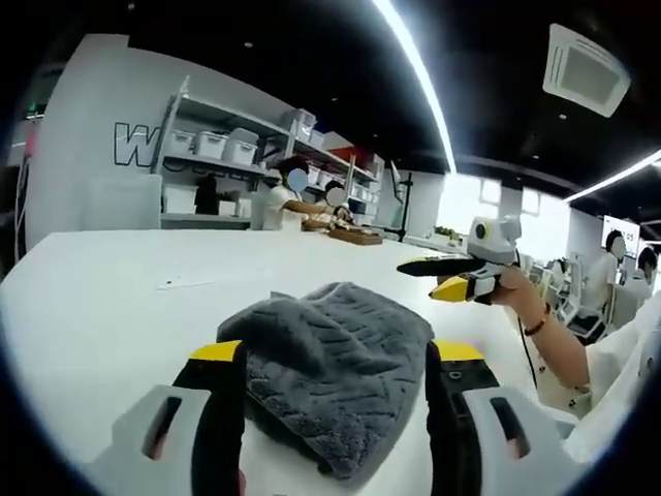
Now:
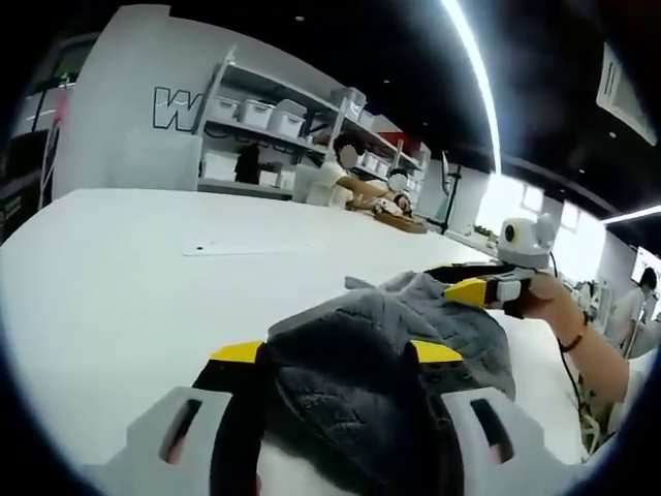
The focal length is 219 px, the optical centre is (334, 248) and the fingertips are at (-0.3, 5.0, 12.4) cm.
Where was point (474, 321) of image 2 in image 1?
[384, 316]
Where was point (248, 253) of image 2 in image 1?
[209, 282]
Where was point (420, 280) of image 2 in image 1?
[341, 288]
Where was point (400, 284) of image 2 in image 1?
[322, 293]
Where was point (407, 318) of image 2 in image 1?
[317, 321]
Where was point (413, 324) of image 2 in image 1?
[322, 326]
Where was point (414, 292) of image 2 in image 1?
[333, 299]
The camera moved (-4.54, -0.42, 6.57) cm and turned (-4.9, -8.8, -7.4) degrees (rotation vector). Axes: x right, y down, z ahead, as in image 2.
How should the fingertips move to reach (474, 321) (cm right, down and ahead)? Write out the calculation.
Same point in image 1: (384, 316)
Lens distortion: too large to triangulate
Depth ≈ 17.0 cm
Right of the camera ≈ 13.5 cm
Down from the camera ≈ 7.0 cm
From the fingertips = (right, down, depth) - fingertips = (13.5, 7.0, 17.0) - (-0.3, 5.0, 12.4) = (13.8, 2.0, 4.6) cm
Between the fingers? no
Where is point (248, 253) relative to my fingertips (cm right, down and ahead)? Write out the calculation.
Same point in image 1: (209, 282)
Lens distortion: too large to triangulate
Depth ≈ 34.4 cm
Right of the camera ≈ -14.3 cm
Down from the camera ≈ 0.9 cm
From the fingertips = (right, down, depth) - fingertips = (-14.3, 0.9, 34.4) - (-0.3, 5.0, 12.4) = (-14.0, -4.1, 22.0) cm
Between the fingers? no
